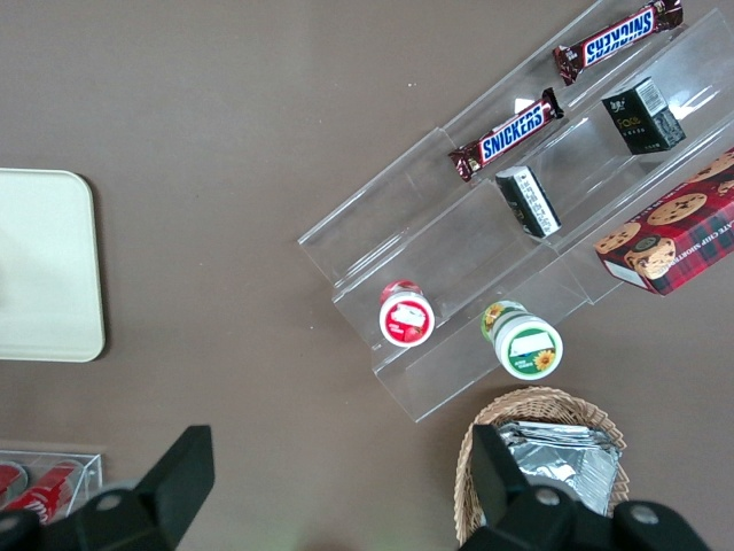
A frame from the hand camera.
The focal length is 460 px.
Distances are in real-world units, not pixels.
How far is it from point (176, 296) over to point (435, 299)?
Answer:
Around 34.8 centimeters
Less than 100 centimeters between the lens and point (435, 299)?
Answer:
Yes
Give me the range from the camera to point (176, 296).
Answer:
Around 61.4 centimeters
